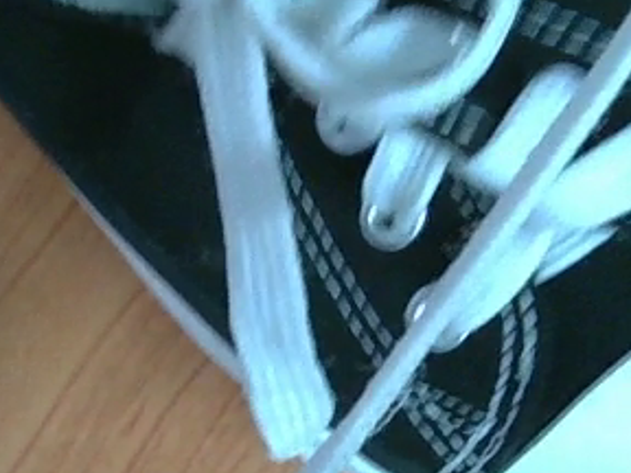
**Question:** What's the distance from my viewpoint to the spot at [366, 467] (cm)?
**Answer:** Close to 13.6 centimeters.

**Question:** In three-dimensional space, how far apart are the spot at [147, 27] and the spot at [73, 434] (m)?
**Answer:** Somewhere around 0.083 meters.

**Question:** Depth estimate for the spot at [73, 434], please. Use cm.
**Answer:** I'd estimate 16.0 centimeters.

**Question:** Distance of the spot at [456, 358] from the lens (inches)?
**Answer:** Estimated at 5.0 inches.

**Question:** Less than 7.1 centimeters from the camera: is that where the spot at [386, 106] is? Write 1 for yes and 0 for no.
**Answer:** 0

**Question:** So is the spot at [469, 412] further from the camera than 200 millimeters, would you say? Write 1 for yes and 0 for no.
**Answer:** 0

